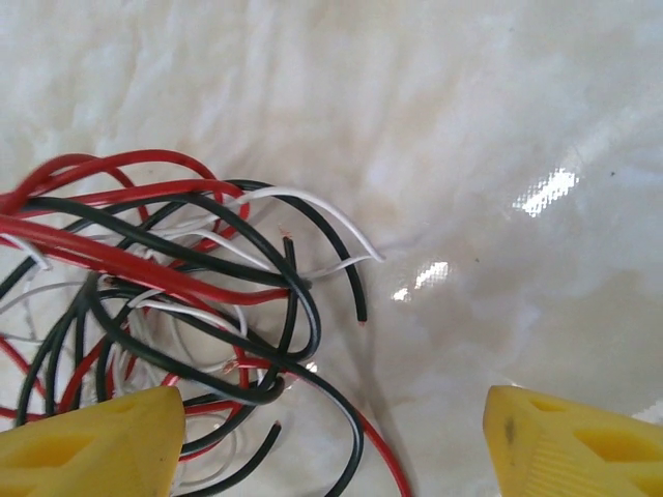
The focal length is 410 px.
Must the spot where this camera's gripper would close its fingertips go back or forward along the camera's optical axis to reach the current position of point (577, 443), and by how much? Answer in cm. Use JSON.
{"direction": "back", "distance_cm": 2.8}

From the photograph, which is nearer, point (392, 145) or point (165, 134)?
point (392, 145)

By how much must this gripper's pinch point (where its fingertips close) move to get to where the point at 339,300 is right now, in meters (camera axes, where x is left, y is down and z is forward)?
(-0.002, -0.019, 0.043)

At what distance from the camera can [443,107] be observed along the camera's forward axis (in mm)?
124

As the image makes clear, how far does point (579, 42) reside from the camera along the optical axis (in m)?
0.112

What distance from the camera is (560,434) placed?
6.8 centimetres

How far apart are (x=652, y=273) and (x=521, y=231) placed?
34 mm

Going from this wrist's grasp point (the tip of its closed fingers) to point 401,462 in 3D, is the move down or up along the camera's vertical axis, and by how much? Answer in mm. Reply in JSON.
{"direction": "down", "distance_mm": 32}

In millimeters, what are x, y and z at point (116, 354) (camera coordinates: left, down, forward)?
(77, 37, 145)

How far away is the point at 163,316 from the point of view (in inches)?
6.22

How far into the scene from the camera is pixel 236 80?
148mm

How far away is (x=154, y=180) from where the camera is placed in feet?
0.526

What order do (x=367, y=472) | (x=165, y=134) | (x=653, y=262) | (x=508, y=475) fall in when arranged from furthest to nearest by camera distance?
(x=165, y=134) → (x=367, y=472) → (x=653, y=262) → (x=508, y=475)

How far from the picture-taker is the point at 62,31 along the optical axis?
175 mm

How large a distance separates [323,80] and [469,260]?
0.250ft

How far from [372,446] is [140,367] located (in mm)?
93

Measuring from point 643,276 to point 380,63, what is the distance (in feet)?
0.323

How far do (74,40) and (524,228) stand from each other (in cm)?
19.5

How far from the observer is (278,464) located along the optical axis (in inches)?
5.66

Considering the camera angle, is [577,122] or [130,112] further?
[130,112]

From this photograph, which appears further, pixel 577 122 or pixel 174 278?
pixel 577 122

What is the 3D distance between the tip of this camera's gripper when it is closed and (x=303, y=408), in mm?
52

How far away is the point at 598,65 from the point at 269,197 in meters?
0.106

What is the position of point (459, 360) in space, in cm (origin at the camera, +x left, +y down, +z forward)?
(-3.9, 3.3, 12.4)

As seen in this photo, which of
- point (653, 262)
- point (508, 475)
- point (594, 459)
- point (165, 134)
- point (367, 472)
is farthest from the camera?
point (165, 134)

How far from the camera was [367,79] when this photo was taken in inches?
5.20

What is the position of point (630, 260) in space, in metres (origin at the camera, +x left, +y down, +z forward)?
(-0.081, 0.002, 0.109)
